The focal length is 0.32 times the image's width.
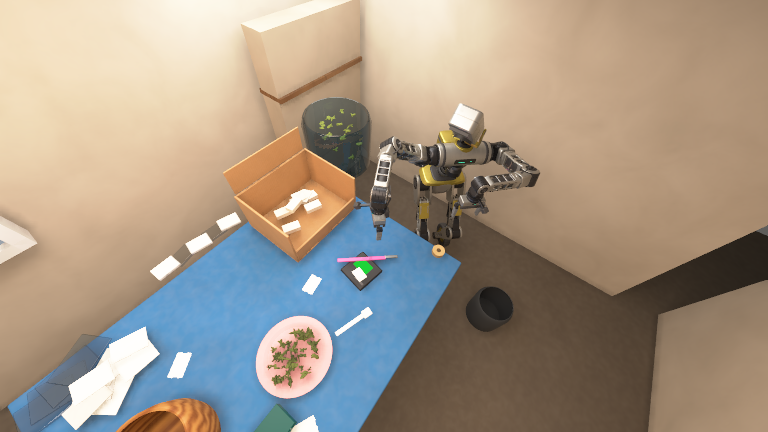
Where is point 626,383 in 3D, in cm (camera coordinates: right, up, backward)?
(167.5, -115.7, -185.7)

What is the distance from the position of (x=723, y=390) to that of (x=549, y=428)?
92.3 cm

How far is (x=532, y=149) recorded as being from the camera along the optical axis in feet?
6.039

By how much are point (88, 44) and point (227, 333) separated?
4.422ft

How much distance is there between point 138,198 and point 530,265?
9.435 feet

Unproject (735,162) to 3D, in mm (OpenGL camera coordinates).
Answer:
(1696, 258, -1298)

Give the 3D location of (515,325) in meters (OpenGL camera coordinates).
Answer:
(0.996, -0.830, -2.038)

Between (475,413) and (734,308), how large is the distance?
1.720 m

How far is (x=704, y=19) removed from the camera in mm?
1088

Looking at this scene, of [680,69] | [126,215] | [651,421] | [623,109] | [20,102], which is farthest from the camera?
[651,421]

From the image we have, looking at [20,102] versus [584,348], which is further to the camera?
[584,348]

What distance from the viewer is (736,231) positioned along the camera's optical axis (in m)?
1.465

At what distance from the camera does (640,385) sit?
6.088ft

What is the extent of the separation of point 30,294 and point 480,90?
2797 mm

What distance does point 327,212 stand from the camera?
161.3cm

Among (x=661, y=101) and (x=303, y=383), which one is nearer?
(x=303, y=383)

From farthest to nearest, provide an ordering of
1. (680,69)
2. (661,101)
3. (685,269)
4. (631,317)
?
(685,269) → (631,317) → (661,101) → (680,69)

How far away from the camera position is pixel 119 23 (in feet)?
3.796

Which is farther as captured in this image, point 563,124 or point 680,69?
point 563,124

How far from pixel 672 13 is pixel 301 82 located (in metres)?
1.874

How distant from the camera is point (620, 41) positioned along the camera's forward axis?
4.157ft

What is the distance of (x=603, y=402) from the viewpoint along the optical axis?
70.15 inches

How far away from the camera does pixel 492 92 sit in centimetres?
175.7
